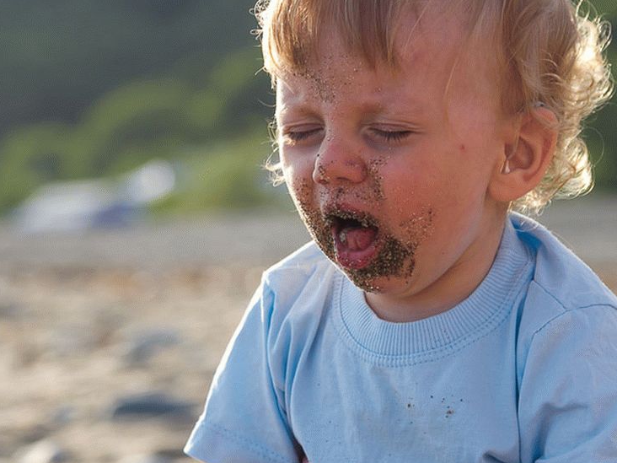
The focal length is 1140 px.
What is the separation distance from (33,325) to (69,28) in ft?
33.9

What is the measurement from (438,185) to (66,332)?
9.73 ft

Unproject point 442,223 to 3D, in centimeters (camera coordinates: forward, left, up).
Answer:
(178, -21, 1)

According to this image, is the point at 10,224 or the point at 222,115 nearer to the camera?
the point at 10,224

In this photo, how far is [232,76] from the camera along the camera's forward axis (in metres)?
12.7

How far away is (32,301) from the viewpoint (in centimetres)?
541

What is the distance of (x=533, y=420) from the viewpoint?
67.9 inches

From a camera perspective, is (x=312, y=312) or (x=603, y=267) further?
(x=603, y=267)

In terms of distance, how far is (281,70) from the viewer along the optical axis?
182 centimetres

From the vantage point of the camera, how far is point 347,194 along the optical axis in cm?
174

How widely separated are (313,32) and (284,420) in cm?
70

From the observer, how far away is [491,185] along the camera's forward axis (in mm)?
1833

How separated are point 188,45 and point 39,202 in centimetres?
456

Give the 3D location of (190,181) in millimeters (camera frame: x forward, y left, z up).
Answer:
(11090, 1145, 484)

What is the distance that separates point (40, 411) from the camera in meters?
3.23

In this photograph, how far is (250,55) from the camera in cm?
1336

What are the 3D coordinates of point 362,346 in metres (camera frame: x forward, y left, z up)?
(1.91, -0.09, -0.19)

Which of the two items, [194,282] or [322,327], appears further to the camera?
[194,282]

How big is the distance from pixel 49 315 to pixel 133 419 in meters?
1.94

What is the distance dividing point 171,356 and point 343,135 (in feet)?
7.36

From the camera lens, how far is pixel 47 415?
3183 millimetres

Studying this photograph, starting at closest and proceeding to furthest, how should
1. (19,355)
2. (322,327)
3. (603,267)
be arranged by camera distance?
(322,327)
(19,355)
(603,267)

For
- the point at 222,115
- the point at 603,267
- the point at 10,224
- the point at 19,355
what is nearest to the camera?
the point at 19,355
